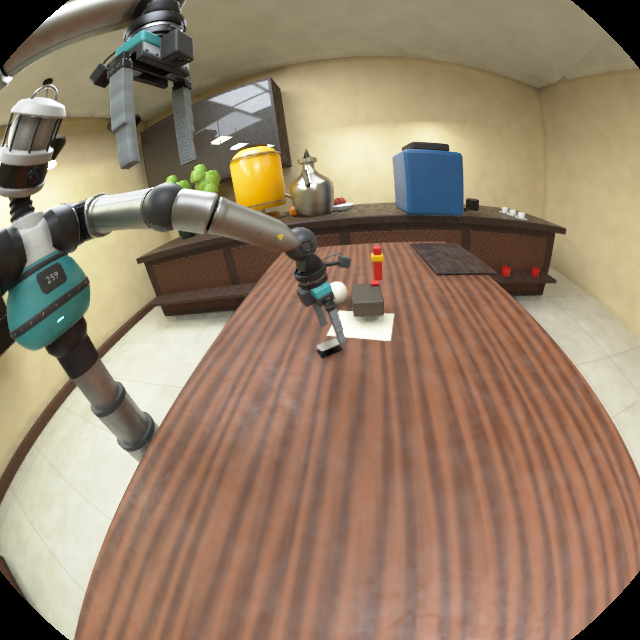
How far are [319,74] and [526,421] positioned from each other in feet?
14.133

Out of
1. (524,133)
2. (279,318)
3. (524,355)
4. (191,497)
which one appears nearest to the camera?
(191,497)

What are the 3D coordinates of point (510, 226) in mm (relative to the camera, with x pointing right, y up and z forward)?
(1927, 946, 1828)

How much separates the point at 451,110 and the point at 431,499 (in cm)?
439.9

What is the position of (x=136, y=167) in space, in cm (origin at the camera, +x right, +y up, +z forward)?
(-311.9, 259.2, 276.1)

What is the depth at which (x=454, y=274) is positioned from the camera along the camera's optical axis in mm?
942

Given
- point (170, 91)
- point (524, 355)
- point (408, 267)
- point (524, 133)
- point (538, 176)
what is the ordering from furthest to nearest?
point (538, 176), point (524, 133), point (170, 91), point (408, 267), point (524, 355)

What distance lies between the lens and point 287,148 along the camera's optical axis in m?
2.865

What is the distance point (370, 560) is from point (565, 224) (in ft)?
16.155

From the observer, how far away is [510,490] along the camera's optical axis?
0.244 metres

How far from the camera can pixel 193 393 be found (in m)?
0.546

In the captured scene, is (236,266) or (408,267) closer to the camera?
(408,267)

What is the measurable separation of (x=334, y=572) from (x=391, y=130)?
411.8 centimetres

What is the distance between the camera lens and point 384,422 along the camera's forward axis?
0.427m

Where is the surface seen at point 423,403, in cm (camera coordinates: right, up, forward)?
(21.0, -16.9, 44.7)

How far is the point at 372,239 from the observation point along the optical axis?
2.190 meters

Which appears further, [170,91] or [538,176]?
[538,176]

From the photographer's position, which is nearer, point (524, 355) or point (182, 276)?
point (524, 355)

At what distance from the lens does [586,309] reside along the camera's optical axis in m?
1.817

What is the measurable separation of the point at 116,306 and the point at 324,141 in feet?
12.806

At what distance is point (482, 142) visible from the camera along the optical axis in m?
2.519

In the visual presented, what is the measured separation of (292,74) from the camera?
2324 millimetres

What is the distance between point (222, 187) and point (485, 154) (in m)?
4.310
